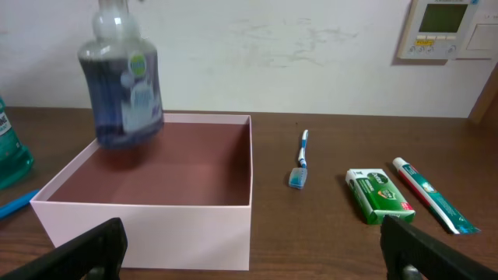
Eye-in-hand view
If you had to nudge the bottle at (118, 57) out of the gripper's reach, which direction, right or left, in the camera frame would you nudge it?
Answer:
left
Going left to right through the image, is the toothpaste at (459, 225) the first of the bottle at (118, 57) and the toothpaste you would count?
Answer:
no
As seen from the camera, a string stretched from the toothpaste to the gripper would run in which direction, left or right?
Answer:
left
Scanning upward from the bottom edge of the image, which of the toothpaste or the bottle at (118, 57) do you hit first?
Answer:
the toothpaste
